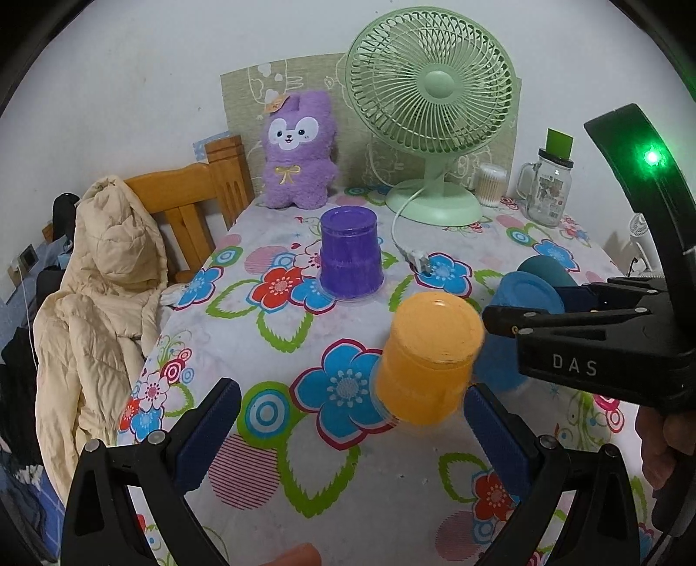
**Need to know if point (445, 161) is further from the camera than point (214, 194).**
nope

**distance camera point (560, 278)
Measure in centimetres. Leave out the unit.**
20.7

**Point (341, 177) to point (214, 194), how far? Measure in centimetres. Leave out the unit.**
27.3

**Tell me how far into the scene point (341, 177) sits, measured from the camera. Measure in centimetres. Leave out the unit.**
50.8

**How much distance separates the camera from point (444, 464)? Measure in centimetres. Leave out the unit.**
15.4

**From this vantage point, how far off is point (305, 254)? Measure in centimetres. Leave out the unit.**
34.1

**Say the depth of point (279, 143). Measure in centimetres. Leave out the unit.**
38.3

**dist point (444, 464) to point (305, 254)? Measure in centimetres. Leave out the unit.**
28.5

